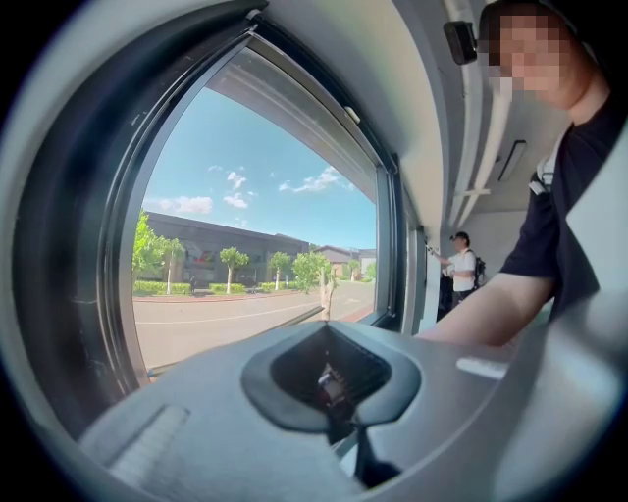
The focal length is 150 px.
Prompt: Which is the more faraway one, the spot at <438, 180> or the spot at <397, 128>?
Response: The spot at <438, 180>

Prompt: Distance of the spot at <420, 143> from the lens?
Response: 564 mm

Prompt: From where this photo was taken, how far away is the spot at <398, 302>?
Response: 625 mm

